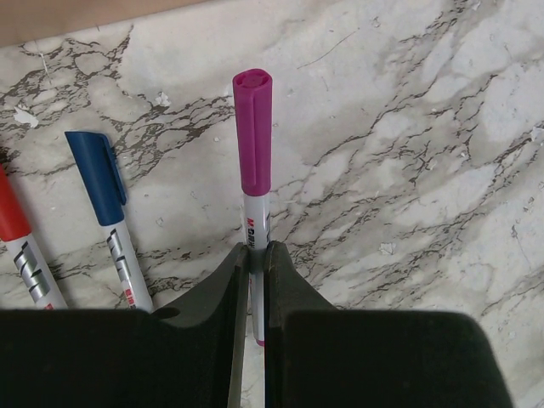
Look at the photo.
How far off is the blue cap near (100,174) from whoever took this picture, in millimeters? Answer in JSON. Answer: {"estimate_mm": 140}
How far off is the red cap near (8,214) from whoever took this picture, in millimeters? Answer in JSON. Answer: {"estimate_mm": 135}
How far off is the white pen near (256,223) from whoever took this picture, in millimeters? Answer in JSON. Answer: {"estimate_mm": 127}
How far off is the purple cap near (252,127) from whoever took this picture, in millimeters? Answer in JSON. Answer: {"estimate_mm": 103}
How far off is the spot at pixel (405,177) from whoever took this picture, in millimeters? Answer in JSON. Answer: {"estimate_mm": 192}
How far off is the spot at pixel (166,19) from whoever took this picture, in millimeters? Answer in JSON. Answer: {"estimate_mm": 142}
